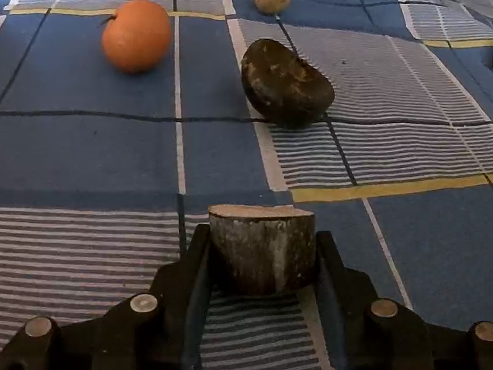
For the dark rough fruit at (290, 94), is its width over 3 cm? True or false? True
Guess how far the blue checked bedsheet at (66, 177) is from the lens. 12.7 cm
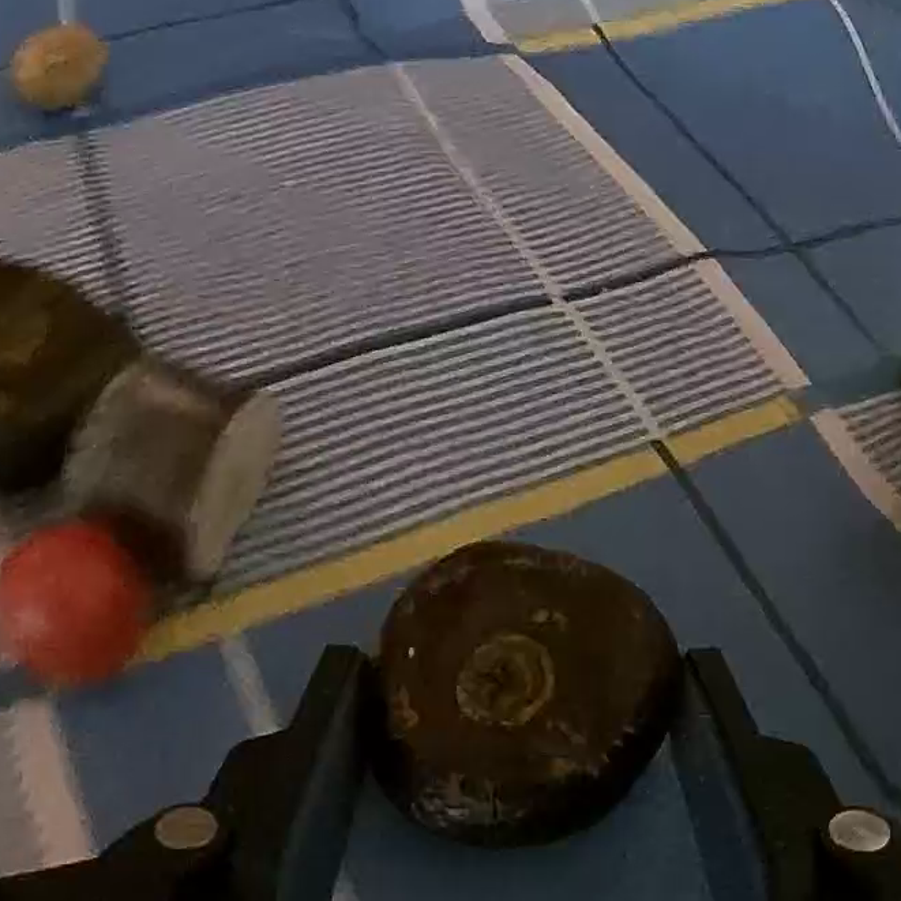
For the dark brown round fruit at (528, 668), is its width over 1.9 cm? True or false? True
Guess how far the small red fruit at (66, 601) is from the lens. 11.1 cm
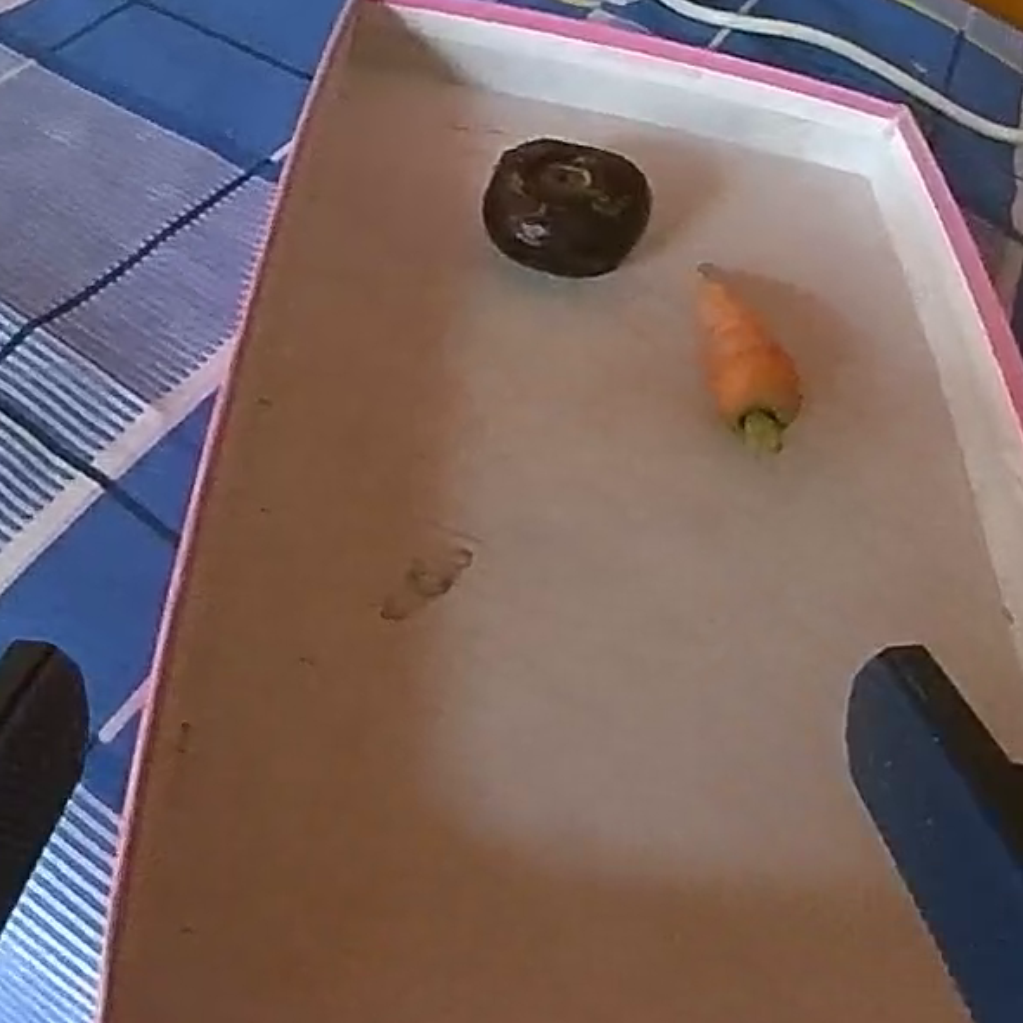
For the dark round fruit at (563, 206), is its width over 7 cm? True or false? False
Guess how far the dark round fruit at (563, 206) is from the lens. 26.5 cm
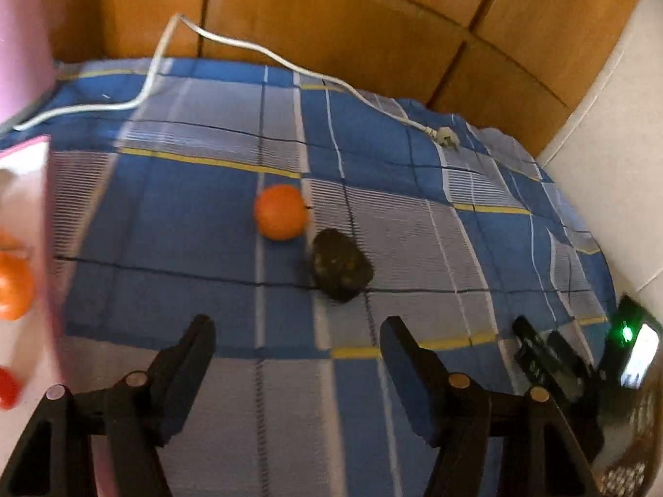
For the orange at (278, 207), is its width over 2 cm? True or false? True
Guess how far the orange at (278, 207) is from the lens. 19.6 cm
